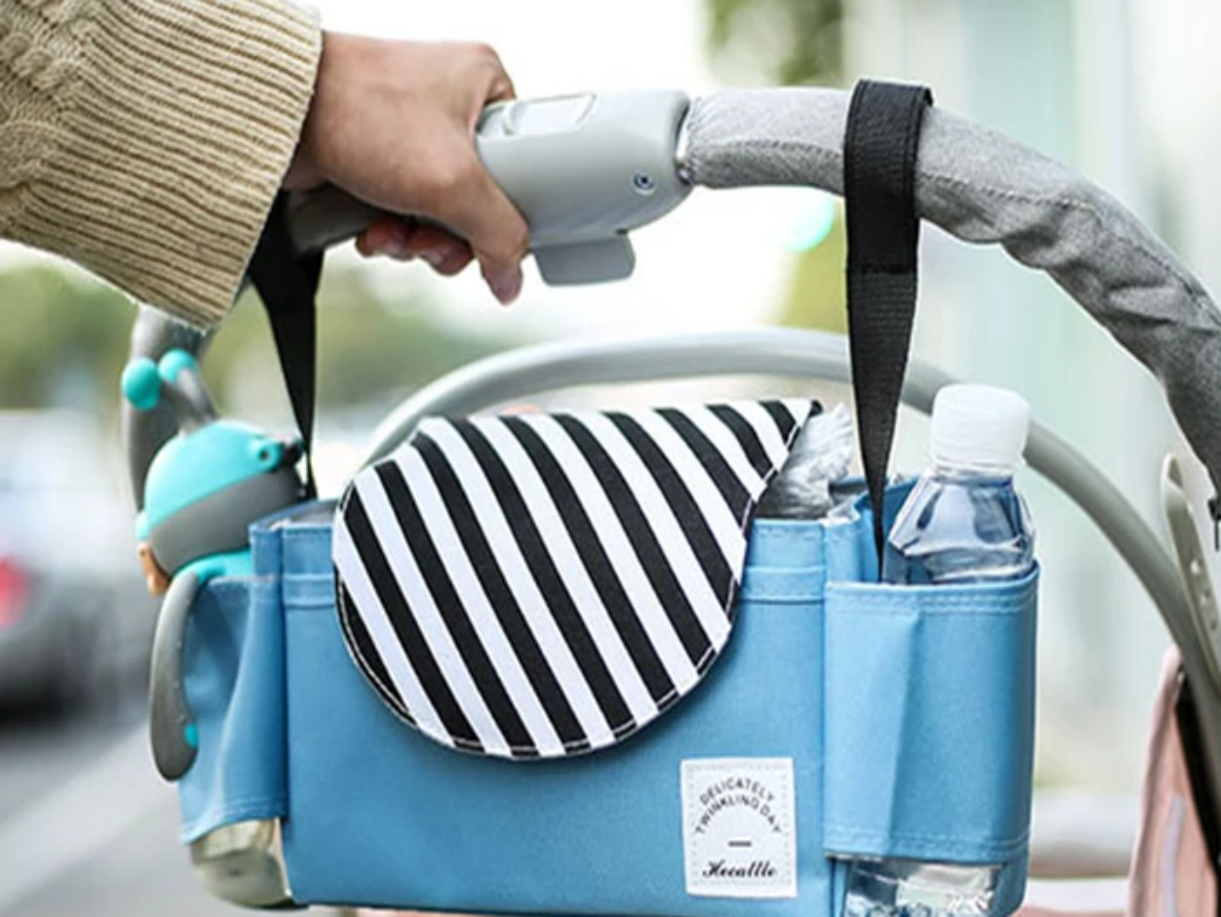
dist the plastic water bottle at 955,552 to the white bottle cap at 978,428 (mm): 46
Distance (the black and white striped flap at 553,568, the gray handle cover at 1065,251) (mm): 214
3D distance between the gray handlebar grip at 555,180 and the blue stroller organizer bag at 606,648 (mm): 174
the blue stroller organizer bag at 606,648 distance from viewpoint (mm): 1120
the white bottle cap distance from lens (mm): 1089
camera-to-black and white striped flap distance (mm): 1130
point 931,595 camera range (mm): 1082
